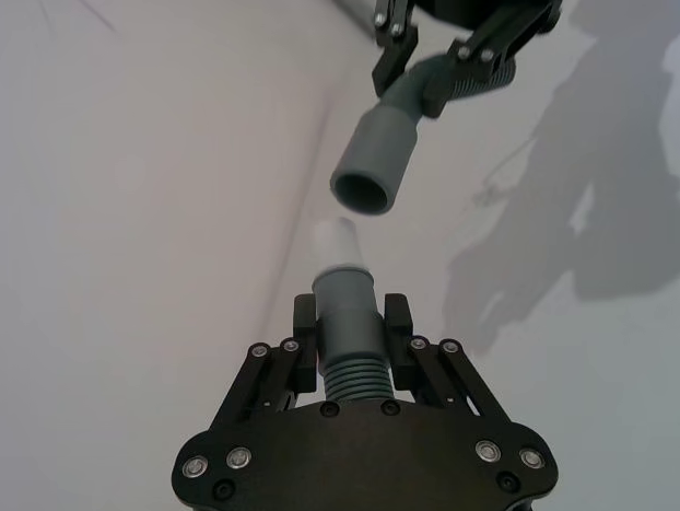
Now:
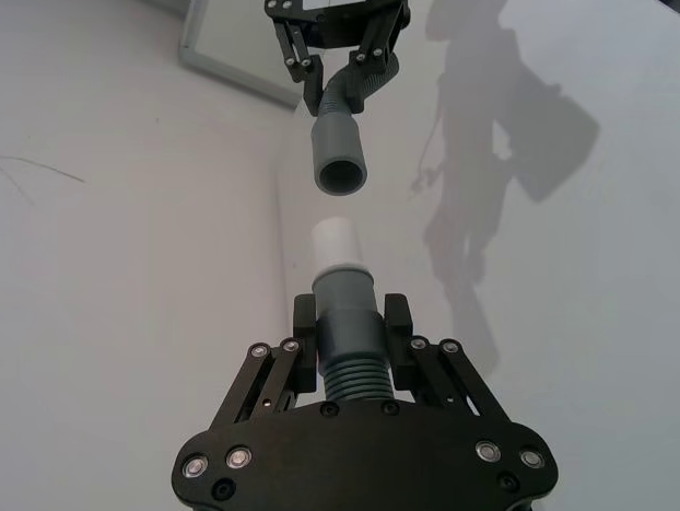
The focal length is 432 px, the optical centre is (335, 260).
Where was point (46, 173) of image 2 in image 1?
[100, 26]
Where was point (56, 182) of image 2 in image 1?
[108, 40]
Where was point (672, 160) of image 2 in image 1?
out of view
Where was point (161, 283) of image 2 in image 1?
[183, 191]
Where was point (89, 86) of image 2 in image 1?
out of view
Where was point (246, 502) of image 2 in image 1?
on the gripper
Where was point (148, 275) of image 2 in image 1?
[173, 177]
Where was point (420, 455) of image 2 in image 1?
on the gripper
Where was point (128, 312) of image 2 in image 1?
[139, 211]
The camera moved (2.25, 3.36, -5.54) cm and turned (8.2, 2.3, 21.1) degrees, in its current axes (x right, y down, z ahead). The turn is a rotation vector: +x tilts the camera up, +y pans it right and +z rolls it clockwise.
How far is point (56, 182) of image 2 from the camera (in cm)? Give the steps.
Match in image 1: (108, 40)
Lens distortion: small
Without the rotation = (108, 40) rotated by (-8.2, -2.3, -21.1) degrees = (45, 202)
Parallax in y = 202 - 182 = 20 px
Pixels from centre = 202 - 260 = -58 px
Depth = (focal length × move down - pixels from centre × move ahead) / parallax = (432 × 3.36 - (-58) × (-5.54)) / 20 = (1451.52 - 321.32) / 20 = 1130.2 / 20 = 56.5 cm
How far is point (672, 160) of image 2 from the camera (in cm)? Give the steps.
Match in image 1: out of view, so can't triangulate
Depth by eye ≈ 22.3 cm
